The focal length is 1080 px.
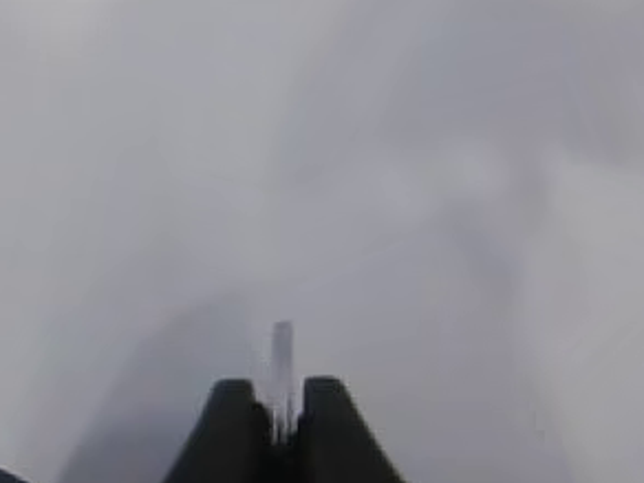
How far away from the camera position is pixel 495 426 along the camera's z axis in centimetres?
22.0

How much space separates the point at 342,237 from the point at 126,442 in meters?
0.075

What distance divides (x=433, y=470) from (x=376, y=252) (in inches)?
1.97

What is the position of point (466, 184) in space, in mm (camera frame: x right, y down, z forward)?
(32, -13, 238)

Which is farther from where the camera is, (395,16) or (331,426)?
(395,16)

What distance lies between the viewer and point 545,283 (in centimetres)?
22.4

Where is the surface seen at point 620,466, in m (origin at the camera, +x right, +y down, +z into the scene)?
(0.056, 0.042, 0.207)

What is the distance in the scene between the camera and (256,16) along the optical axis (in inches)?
10.89

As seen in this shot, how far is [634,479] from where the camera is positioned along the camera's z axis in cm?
20.5

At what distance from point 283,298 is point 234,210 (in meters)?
0.028

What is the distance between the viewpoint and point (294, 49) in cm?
26.9

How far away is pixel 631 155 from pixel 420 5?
63mm

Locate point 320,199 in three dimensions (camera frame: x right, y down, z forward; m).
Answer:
(0.000, -0.010, 0.255)

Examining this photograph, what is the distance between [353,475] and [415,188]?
152 mm

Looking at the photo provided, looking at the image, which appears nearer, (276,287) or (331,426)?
(331,426)

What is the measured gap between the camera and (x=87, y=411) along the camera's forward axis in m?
0.274

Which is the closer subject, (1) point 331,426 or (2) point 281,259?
(1) point 331,426

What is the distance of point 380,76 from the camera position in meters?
0.255

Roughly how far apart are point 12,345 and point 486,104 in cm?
14.3

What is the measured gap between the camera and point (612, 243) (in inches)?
8.67

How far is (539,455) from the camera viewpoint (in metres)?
0.215
